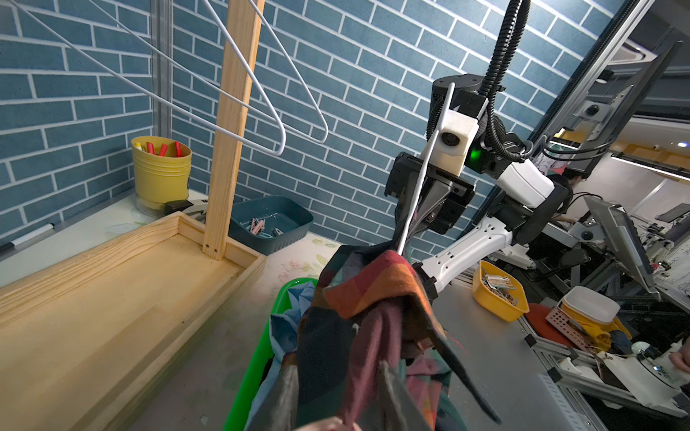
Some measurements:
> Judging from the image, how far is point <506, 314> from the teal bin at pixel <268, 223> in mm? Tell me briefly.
The real-world distance between point <506, 314> and the teal bin at pixel <268, 223> is approximately 812 millimeters.
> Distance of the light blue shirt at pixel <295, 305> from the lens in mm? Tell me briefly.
Along the camera's viewing axis, the light blue shirt at pixel <295, 305> is 405 millimeters out.
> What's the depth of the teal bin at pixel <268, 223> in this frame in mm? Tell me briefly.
The teal bin at pixel <268, 223> has a depth from the camera of 748 millimeters.
